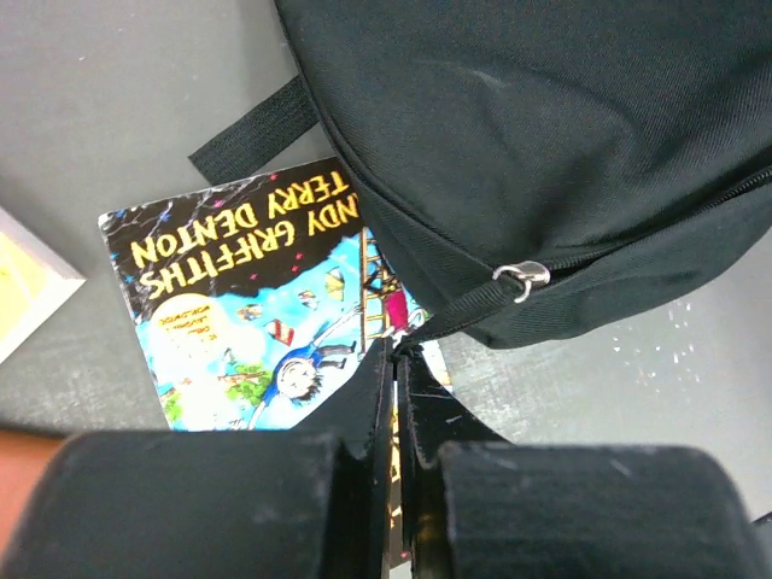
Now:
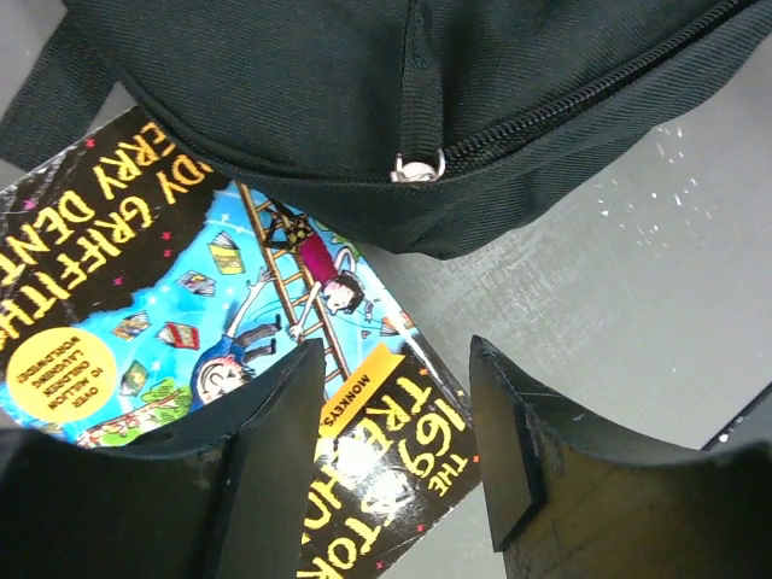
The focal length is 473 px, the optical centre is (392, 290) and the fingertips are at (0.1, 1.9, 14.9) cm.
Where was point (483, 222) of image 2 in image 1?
[535, 321]
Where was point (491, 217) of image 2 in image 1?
[541, 320]
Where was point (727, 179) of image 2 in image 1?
[718, 354]
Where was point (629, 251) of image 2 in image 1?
[627, 385]
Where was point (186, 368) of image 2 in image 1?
[276, 357]
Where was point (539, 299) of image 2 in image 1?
[548, 400]
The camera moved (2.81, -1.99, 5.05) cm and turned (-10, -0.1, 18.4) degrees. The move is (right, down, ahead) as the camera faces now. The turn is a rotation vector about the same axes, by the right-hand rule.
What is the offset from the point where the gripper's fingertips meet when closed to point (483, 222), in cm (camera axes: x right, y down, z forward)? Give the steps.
Same point in image 1: (535, 321)
Lens distortion: small
Without the rotation = (535, 321) rotated by (10, 0.1, -18.4) degrees = (527, 192)
Shift in x = 527 − 483 = 44 px
Pixels from centre = 527 − 392 = 135 px
Depth = (focal length × move right − pixels from centre × move ahead) ÷ shift = (473 × 2.81 − 135 × 5.05) ÷ 44 = (1329.13 − 681.75) ÷ 44 = 647.38 ÷ 44 = 14.7 cm
Right of the camera = (x − centre x) × depth ÷ focal length = (483 − 392) × 14.7 ÷ 473 = 2.8 cm
Down from the camera = (y − centre y) × depth ÷ focal length = (222 − 290) × 14.7 ÷ 473 = -2.1 cm
From the fingertips = (right, down, depth) − fingertips = (2.8, -2.1, 14.7) − (0.1, 1.9, 14.9) = (2.7, -4.0, -0.2) cm
Between the fingers? no
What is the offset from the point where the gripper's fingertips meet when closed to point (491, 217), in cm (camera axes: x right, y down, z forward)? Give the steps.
Same point in image 1: (541, 320)
Lens distortion: small
Without the rotation = (541, 320) rotated by (10, 0.1, -18.4) degrees = (532, 189)
Shift in x = 532 − 491 = 41 px
Pixels from centre = 532 − 392 = 140 px
Depth = (focal length × move right − pixels from centre × move ahead) ÷ shift = (473 × 2.81 − 140 × 5.05) ÷ 41 = (1329.13 − 707) ÷ 41 = 622.13 ÷ 41 = 15.2 cm
Right of the camera = (x − centre x) × depth ÷ focal length = (491 − 392) × 15.2 ÷ 473 = 3.2 cm
Down from the camera = (y − centre y) × depth ÷ focal length = (217 − 290) × 15.2 ÷ 473 = -2.3 cm
From the fingertips = (right, down, depth) − fingertips = (3.2, -2.3, 15.2) − (0.1, 1.9, 14.9) = (3.1, -4.2, 0.3) cm
Between the fingers? no
